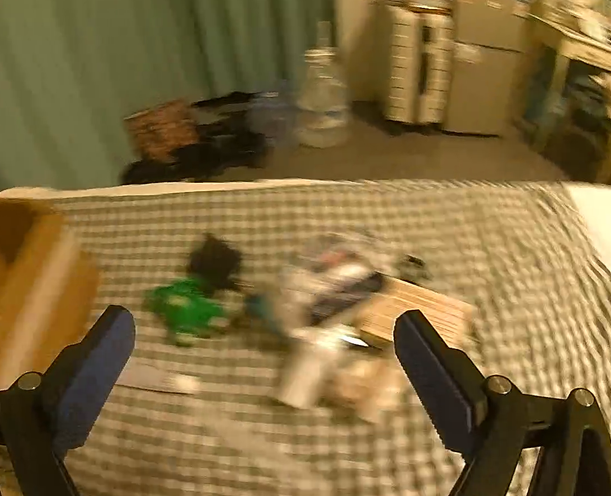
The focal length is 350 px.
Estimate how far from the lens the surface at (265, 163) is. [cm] ~149.2 cm
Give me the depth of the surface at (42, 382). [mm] ~67 mm
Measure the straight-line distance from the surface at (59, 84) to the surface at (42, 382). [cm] ~111.2 cm
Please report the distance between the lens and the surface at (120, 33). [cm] ~108.4 cm
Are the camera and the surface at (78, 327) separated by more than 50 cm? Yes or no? no
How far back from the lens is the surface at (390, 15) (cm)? ~123.8 cm
